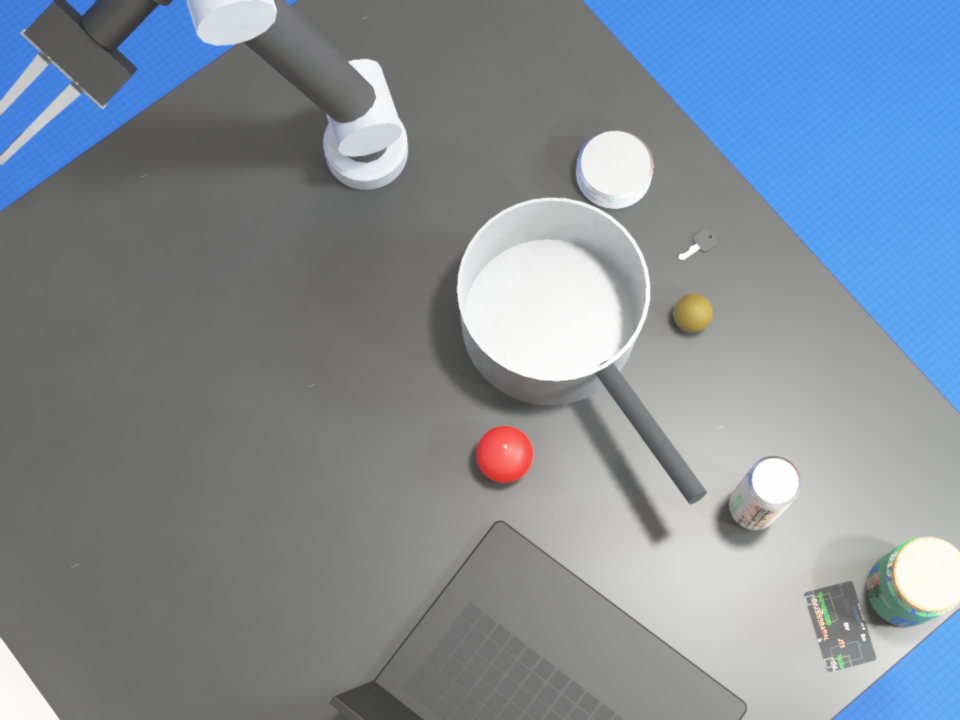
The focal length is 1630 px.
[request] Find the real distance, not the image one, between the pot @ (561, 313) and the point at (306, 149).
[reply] 1.1 ft
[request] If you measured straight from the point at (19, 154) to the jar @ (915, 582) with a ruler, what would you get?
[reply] 6.1 ft
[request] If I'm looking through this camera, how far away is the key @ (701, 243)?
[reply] 6.0 ft
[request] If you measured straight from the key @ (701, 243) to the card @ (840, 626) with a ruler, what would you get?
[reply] 1.5 ft
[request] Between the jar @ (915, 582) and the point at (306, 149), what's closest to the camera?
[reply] The jar @ (915, 582)
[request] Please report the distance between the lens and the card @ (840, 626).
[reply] 5.6 ft
